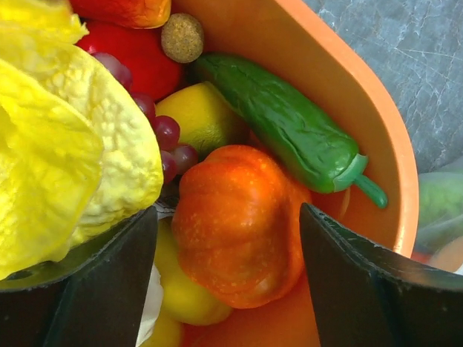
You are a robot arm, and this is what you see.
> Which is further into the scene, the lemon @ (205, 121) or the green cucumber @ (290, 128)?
lemon
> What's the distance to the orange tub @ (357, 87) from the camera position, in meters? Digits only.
0.13
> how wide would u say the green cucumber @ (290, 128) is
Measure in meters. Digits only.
0.03
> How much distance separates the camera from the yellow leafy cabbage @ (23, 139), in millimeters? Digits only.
103
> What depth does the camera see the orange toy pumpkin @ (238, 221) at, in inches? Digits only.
5
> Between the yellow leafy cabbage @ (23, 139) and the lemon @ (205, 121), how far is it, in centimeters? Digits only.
9
